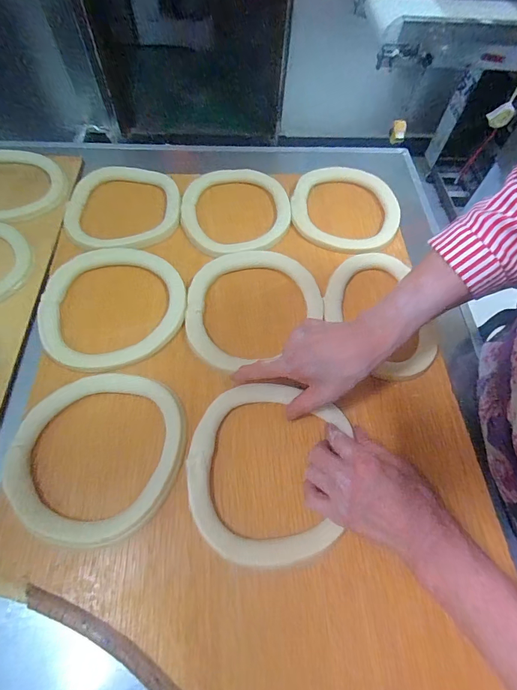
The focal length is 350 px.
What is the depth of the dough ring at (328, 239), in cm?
56.0
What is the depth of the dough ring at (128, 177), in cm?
52.7
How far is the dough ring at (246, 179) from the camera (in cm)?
53.8
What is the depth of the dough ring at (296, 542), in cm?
36.0
